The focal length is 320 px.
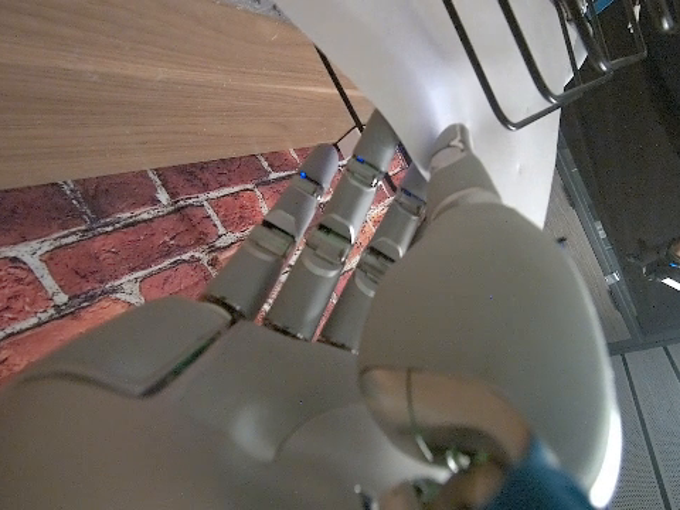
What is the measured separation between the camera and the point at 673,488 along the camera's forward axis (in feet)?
3.297

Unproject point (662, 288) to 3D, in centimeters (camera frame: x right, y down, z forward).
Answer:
(173.2, 16.5, 150.0)

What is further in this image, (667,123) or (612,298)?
(612,298)

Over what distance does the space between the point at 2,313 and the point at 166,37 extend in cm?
27.4

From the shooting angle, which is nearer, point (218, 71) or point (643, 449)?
point (218, 71)

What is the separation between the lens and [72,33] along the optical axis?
0.808ft

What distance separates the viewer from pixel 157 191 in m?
0.457

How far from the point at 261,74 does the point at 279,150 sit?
0.251 m

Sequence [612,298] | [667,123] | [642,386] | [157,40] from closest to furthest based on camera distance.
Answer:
[157,40] < [667,123] < [642,386] < [612,298]

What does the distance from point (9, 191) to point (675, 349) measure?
96.35 inches

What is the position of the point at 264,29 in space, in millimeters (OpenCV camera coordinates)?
(-72, -207, 333)

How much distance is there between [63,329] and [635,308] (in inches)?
90.74

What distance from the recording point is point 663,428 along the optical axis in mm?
1194

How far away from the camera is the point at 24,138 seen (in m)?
0.308

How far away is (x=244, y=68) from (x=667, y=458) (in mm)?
1850

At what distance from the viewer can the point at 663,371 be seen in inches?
55.64

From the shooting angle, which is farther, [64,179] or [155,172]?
[155,172]

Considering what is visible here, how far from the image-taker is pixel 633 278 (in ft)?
5.116

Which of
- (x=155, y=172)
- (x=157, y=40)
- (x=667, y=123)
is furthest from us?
(x=667, y=123)

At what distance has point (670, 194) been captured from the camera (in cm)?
131.7

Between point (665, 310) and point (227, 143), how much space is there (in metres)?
2.219

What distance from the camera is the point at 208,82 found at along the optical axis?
36.3cm

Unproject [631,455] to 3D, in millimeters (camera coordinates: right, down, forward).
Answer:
(1244, 792, 1187)
